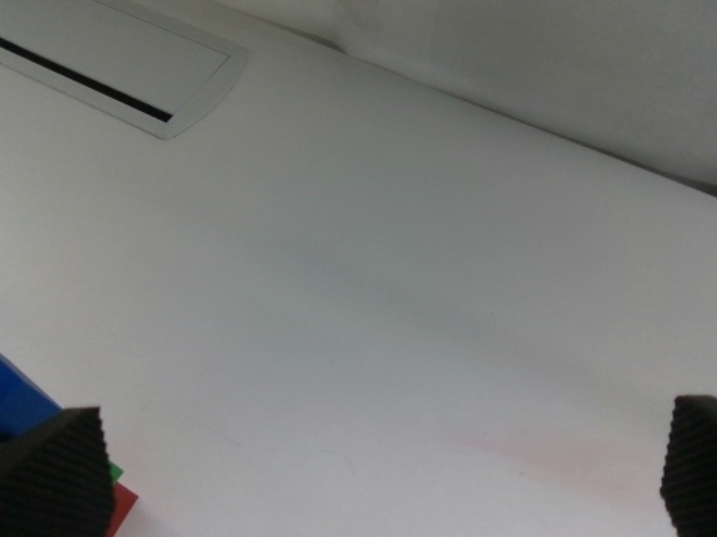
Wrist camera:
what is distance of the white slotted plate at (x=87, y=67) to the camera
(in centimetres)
63.0 centimeters
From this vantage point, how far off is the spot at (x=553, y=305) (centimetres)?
49.9 centimeters
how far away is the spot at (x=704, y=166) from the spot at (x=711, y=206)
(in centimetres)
3.5 centimeters
